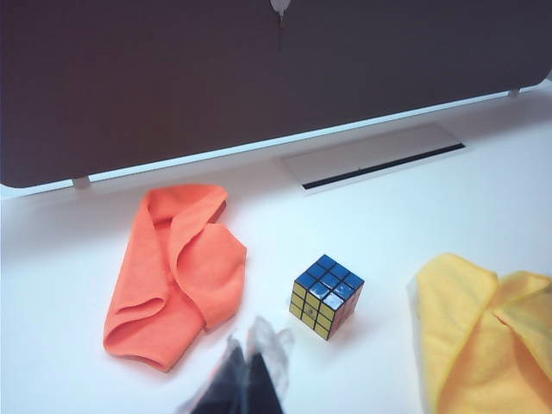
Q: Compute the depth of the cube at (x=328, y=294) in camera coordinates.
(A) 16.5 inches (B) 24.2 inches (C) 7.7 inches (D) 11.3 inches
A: (A) 16.5 inches
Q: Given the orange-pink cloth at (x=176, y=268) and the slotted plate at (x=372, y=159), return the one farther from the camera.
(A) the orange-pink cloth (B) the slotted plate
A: (B) the slotted plate
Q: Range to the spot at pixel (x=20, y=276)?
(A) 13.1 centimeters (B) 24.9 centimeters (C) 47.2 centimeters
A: (C) 47.2 centimeters
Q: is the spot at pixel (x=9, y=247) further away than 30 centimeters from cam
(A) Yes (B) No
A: (A) Yes
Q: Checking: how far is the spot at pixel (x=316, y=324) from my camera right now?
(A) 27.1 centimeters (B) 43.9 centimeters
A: (B) 43.9 centimeters
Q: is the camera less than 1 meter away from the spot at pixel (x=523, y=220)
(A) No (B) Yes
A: (B) Yes
